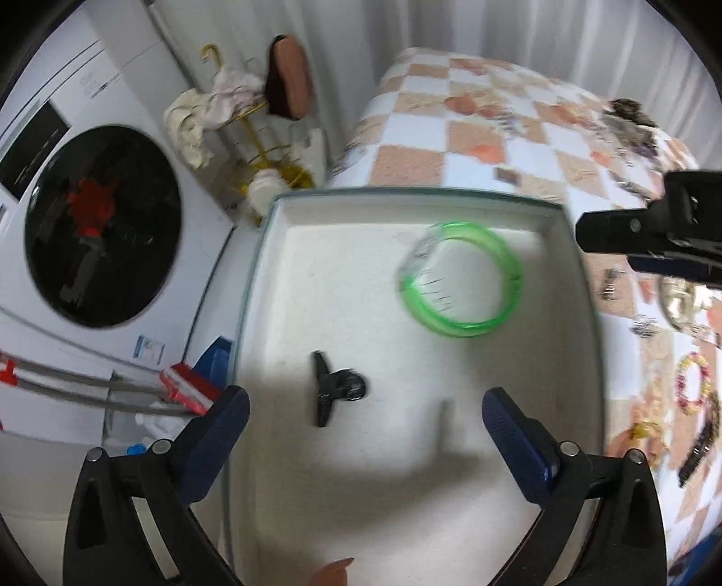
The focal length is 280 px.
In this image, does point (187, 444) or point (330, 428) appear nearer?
point (187, 444)

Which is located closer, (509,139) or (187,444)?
(187,444)

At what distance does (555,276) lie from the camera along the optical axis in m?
0.165

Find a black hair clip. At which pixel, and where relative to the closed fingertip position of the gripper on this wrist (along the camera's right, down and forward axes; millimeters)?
[335,387], offset (-15, 9, 19)

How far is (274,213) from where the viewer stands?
177 millimetres

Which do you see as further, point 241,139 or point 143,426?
point 241,139

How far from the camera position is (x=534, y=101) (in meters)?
0.261

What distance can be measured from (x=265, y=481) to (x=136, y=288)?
2.231ft

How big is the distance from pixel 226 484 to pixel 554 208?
272 millimetres

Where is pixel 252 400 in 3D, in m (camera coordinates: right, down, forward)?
(-0.069, 0.058, 0.157)

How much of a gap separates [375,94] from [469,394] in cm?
37.0

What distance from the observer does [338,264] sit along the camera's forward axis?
0.187 metres

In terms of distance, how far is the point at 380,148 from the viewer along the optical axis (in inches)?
9.15

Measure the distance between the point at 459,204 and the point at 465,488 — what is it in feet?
0.588

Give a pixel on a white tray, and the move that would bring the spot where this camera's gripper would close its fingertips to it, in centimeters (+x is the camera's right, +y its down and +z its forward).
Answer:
(582, 289), offset (13.3, -4.6, 0.1)

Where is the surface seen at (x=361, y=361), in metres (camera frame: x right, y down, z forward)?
(-0.002, 0.031, 0.162)

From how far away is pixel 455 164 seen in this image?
216mm

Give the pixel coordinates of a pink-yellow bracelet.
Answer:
(691,383)

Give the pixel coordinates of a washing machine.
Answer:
(99, 226)

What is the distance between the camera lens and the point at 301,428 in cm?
15.2

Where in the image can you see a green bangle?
(460, 279)

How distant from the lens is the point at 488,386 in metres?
0.148
